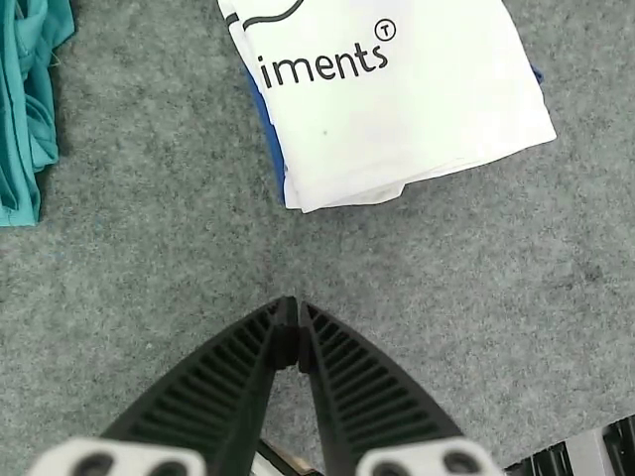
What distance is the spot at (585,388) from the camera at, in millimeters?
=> 300 mm
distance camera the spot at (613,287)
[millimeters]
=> 303 mm
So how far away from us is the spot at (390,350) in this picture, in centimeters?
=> 27.6 cm
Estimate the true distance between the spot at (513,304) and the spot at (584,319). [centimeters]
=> 5.3 cm
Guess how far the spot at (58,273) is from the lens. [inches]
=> 9.5 in
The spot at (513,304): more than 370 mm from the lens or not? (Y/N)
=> N
